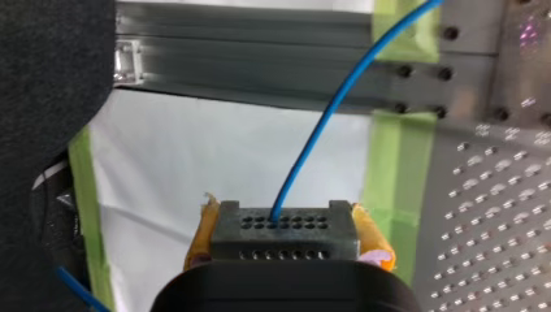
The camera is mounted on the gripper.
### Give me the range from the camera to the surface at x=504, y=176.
30.2 centimeters

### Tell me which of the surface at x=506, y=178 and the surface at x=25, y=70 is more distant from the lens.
the surface at x=25, y=70

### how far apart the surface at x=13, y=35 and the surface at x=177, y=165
20.0 centimeters

